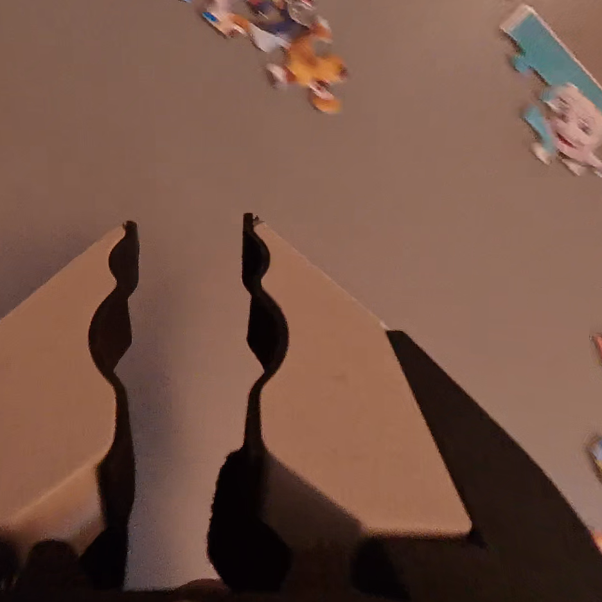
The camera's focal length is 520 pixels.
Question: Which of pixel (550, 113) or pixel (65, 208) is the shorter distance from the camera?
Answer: pixel (65, 208)

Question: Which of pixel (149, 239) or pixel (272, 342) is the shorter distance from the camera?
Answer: pixel (272, 342)

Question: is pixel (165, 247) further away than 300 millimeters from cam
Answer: No.

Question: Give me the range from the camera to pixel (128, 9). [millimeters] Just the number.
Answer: 188

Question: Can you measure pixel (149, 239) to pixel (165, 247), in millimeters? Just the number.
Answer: 6

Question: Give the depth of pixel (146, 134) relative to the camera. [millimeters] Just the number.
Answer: 181

